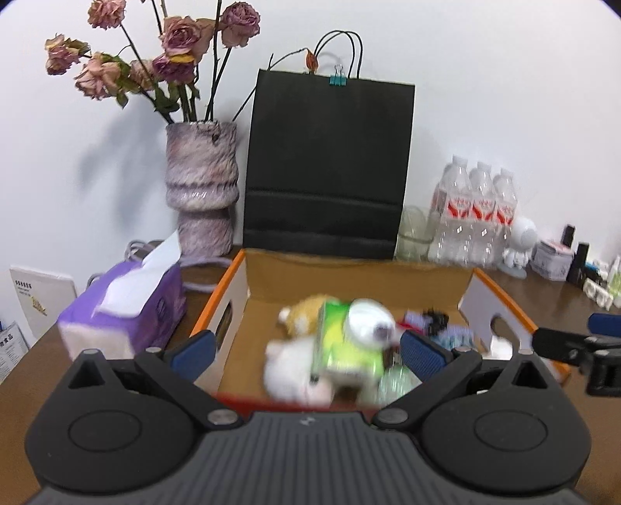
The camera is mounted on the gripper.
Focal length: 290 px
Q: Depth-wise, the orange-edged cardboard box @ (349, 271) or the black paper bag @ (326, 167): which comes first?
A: the orange-edged cardboard box
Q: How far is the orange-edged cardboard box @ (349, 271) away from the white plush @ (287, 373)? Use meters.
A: approximately 0.190 meters
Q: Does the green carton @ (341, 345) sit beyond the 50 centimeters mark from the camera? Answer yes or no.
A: no
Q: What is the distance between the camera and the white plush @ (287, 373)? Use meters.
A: approximately 0.204 meters
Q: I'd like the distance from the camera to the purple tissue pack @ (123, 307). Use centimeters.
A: approximately 21.1 centimeters
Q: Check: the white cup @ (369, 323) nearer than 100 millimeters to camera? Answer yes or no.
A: no
